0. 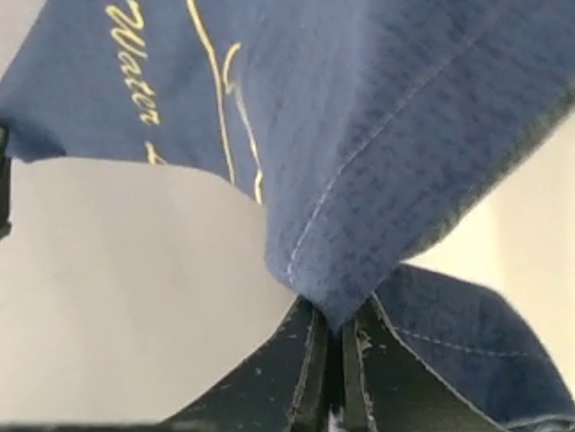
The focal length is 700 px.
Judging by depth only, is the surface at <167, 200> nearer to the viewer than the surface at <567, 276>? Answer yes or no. No.
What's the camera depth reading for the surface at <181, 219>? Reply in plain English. Roughly 92.2 cm.
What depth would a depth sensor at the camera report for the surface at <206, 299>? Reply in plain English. 96.6 cm or so.
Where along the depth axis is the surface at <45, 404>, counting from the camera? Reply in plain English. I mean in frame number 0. The camera is 93.4 cm from the surface at <45, 404>.
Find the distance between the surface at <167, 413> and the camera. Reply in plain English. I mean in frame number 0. That's 99.5 cm.
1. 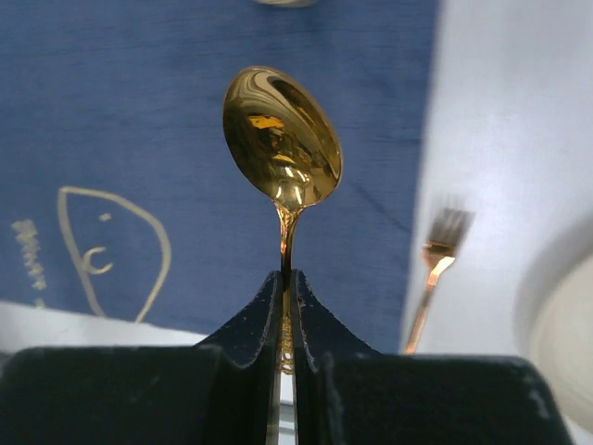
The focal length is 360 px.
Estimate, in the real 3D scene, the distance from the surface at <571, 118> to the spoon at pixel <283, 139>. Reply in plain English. Approximately 21.1 cm.
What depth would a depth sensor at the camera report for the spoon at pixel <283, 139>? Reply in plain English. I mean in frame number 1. The spoon at pixel <283, 139> sits about 12.1 cm away.
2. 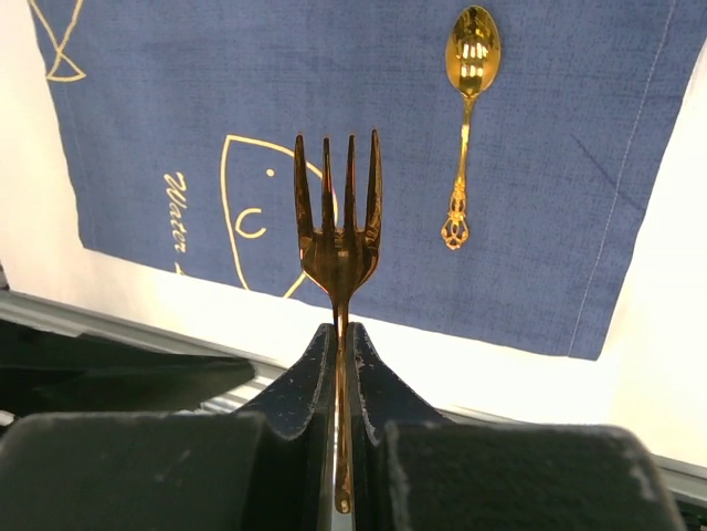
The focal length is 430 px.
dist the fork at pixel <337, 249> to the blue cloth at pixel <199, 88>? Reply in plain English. Just about 31.1 cm.
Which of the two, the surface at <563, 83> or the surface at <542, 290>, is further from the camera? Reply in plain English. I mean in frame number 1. The surface at <542, 290>.
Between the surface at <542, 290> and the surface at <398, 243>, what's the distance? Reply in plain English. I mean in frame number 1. 11.3 cm or so.
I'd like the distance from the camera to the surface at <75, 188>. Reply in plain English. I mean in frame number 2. Depth: 47.5 cm.
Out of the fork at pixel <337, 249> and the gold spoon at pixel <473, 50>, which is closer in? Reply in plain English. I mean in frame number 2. Going with the fork.
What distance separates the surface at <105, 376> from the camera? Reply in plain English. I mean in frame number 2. Around 14.6 cm.
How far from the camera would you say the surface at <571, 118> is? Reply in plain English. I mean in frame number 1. About 22.7 cm from the camera.
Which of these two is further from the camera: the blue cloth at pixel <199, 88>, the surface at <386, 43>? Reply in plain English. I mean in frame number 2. The more distant is the blue cloth at pixel <199, 88>.
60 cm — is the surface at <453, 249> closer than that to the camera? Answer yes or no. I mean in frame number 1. Yes.
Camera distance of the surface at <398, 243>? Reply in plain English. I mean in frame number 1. About 28.0 cm.
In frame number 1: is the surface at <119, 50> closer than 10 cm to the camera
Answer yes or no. No.
